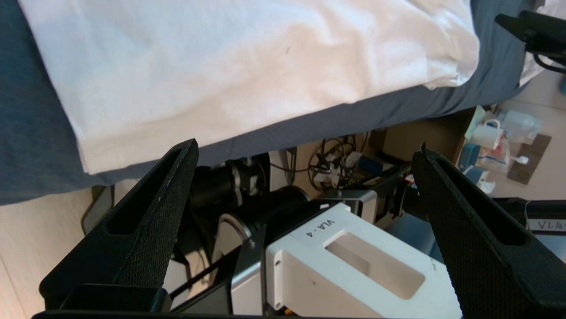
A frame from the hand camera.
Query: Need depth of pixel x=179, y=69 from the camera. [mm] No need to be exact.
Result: 193
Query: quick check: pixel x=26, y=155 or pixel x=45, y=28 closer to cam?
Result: pixel x=45, y=28
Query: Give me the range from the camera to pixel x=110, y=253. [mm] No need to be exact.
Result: 68
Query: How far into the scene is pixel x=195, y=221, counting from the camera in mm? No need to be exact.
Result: 746
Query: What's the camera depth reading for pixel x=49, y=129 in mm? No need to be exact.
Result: 185
